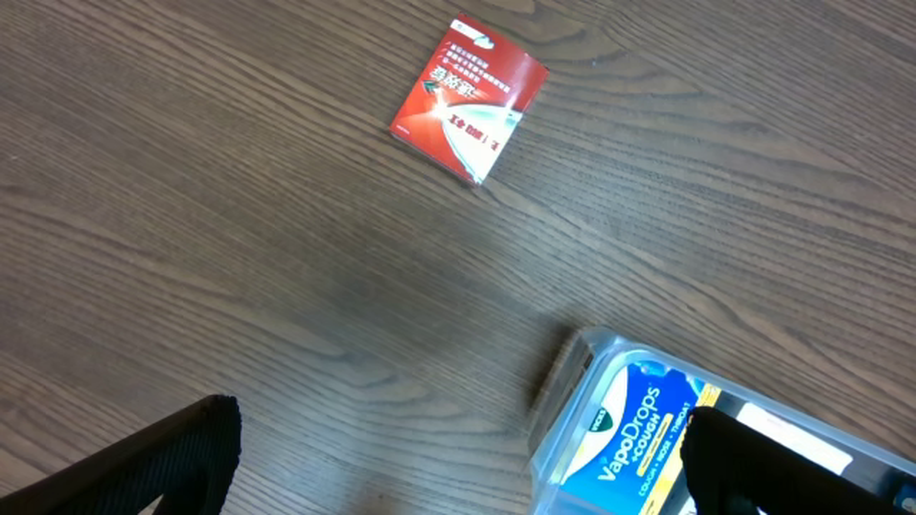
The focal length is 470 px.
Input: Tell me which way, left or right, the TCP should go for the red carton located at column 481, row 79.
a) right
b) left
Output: a) right
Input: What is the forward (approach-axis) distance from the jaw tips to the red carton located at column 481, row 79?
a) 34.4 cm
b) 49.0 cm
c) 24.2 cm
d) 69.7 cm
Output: c) 24.2 cm
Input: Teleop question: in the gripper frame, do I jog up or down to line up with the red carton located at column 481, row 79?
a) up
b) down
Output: a) up
